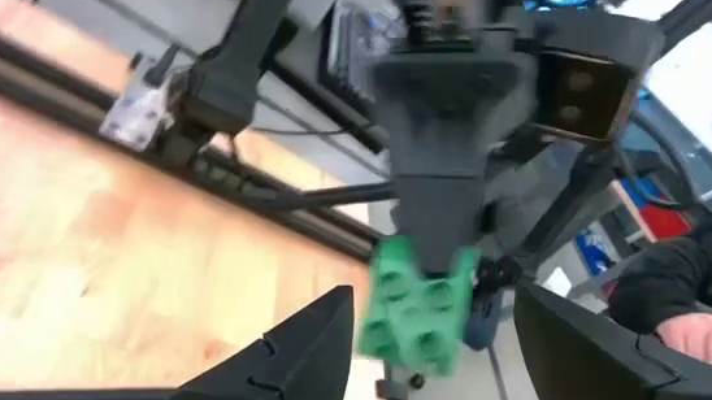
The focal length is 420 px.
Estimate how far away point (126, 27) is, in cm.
182.3
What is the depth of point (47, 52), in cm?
50.6
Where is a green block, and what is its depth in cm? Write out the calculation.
Location: (420, 308)
Opposite edges: (371, 297), (468, 314)
Size in the image = √((468 − 371)² + (314 − 297)²) = 98 px
True size ≈ 3.2 cm
Depth = focal length × true size ÷ size in the image = 420 × 3.2 ÷ 98 = 13.7 cm
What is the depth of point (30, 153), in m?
0.43
